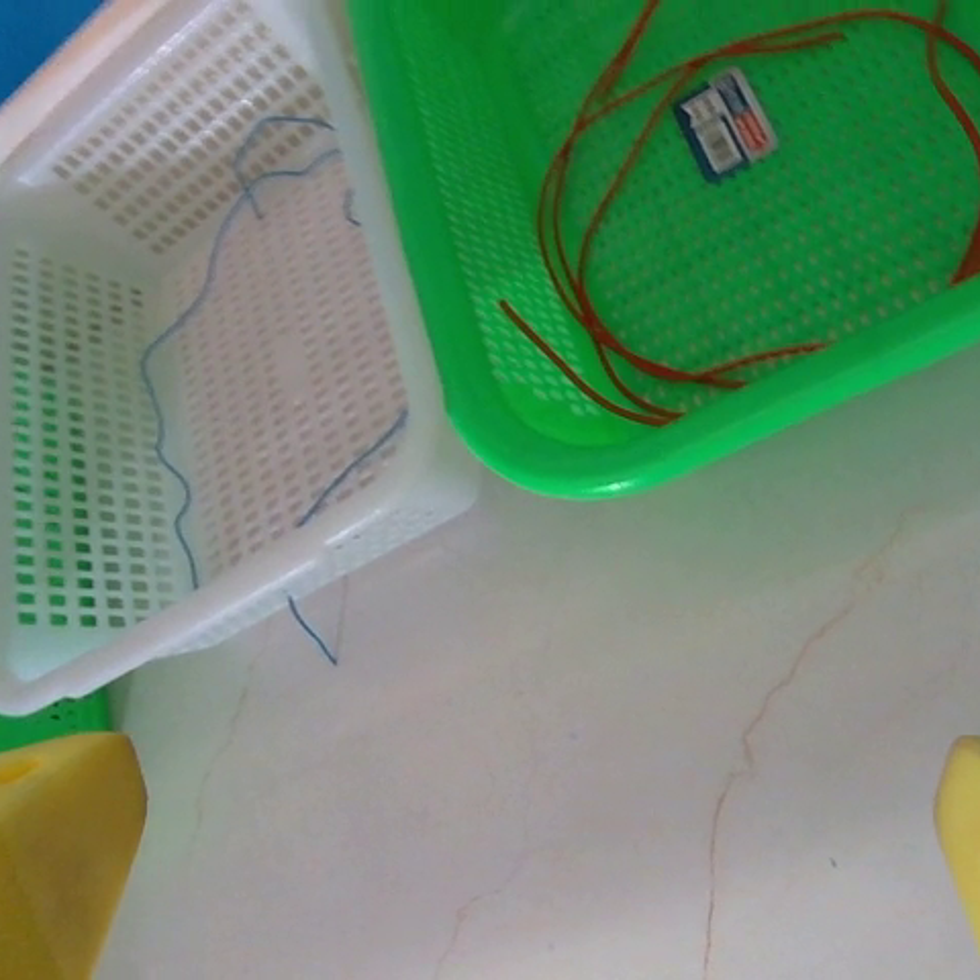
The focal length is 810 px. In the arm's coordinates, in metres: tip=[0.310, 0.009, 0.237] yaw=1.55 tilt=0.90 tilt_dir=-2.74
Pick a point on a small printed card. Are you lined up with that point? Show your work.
Small printed card: at (723, 123)
Going straight down, the gripper lands at: (828, 770)
Offset right in the image ≈ -0.015 m
Offset up in the image ≈ 0.280 m
Image right, in the arm's axes = (cos(yaw), sin(yaw)) = (cos(1.55), sin(1.55)) = (0.021, 1.000)
Image up, in the arm's axes = (-sin(yaw), cos(yaw)) = (-1.000, 0.021)
Move = offset right × image right + offset up × image up = -0.015 × (0.021, 1.000) + 0.280 × (-1.000, 0.021) = (-0.280, -0.009) m
Target = tip + move = (0.310, 0.009) + (-0.280, -0.009) = (0.030, 0.000) m
Distance to move = √((-0.280)² + (-0.009)²) = 0.280 m
Lined up (within 0.02 m)? 0.280 ≥ 0.02, so no
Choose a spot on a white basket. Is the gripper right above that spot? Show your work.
White basket: at (227, 593)
Going straight down, the gripper lands at: (828, 770)
Offset right in the image ≈ -0.190 m
Offset up in the image ≈ 0.060 m
Image right, in the arm's axes = (cos(yaw), sin(yaw)) = (cos(1.55), sin(1.55)) = (0.021, 1.000)
Image up, in the arm's axes = (-sin(yaw), cos(yaw)) = (-1.000, 0.021)
Move = offset right × image right + offset up × image up = -0.190 × (0.021, 1.000) + 0.060 × (-1.000, 0.021) = (-0.064, -0.189) m
Target = tip + move = (0.310, 0.009) + (-0.064, -0.189) = (0.246, -0.180) m
Distance to move = √((-0.064)² + (-0.189)²) = 0.200 m
Lined up (within 0.02 m)? 0.200 ≥ 0.02, so no
